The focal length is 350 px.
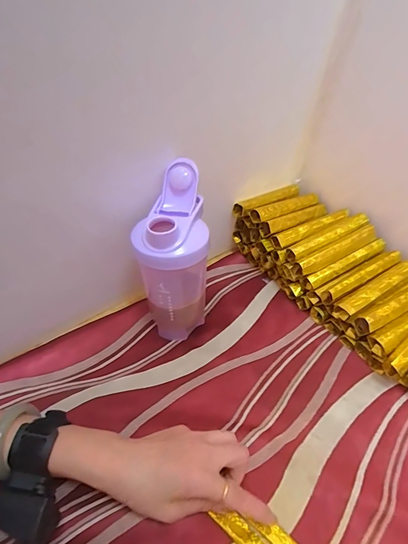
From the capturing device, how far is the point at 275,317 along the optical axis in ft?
1.609

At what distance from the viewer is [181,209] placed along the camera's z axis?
0.400 meters

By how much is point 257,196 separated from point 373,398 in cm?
32.3

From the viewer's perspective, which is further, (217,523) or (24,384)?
(24,384)

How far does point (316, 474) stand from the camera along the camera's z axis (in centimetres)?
33.7

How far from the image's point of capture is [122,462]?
0.298 m

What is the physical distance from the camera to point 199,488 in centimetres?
28.5

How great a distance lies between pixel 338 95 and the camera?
1.731 feet

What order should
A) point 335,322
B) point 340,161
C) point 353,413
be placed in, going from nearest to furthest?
point 353,413
point 335,322
point 340,161

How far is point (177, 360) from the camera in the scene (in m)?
0.436

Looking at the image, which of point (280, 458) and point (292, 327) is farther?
point (292, 327)

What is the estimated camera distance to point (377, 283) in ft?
1.487

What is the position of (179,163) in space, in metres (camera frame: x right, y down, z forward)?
(-0.028, -0.125, 0.403)

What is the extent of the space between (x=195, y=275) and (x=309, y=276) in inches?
6.11

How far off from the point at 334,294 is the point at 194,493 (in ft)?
0.908

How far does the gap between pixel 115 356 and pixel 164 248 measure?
17.0cm

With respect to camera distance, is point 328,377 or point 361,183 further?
point 361,183

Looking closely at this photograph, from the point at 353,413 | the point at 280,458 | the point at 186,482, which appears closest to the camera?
the point at 186,482

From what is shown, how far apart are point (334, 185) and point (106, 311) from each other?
0.419m

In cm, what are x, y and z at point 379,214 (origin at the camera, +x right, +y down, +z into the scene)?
(28.5, -9.4, 57.0)

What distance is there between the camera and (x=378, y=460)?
0.349 metres

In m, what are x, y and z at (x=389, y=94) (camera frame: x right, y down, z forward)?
(0.293, -0.281, 0.555)

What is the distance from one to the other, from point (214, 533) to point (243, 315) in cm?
25.2
